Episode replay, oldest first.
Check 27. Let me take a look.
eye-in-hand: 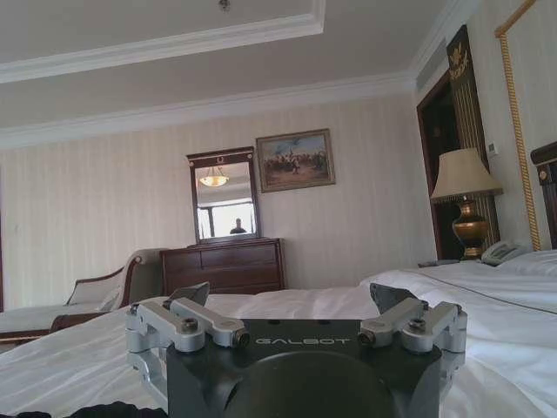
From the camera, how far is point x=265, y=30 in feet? 8.9
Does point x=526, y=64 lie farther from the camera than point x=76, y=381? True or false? True.
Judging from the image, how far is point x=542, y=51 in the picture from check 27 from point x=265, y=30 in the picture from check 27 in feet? 6.1
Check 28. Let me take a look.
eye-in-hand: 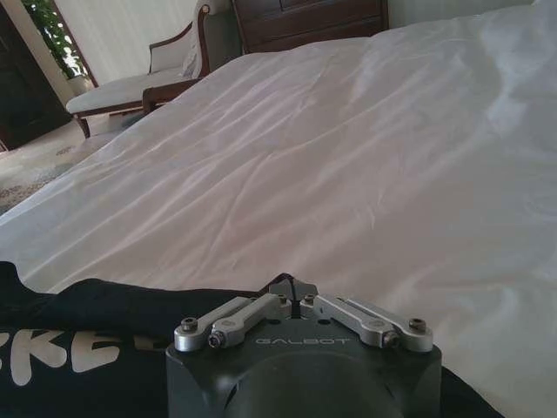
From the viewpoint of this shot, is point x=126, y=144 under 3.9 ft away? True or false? True.
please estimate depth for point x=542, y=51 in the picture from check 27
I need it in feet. 5.6
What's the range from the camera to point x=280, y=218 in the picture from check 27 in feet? 11.7
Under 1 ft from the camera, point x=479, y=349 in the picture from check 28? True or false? True.
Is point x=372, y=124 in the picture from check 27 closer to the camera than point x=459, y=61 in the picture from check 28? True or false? False.
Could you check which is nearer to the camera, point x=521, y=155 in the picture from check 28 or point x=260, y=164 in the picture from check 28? point x=521, y=155 in the picture from check 28
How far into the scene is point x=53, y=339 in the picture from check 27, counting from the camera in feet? 3.3
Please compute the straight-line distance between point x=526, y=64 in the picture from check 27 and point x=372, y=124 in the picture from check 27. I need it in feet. 5.8
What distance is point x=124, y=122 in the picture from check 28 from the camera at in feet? 11.6
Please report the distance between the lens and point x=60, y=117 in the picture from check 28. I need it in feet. 13.8
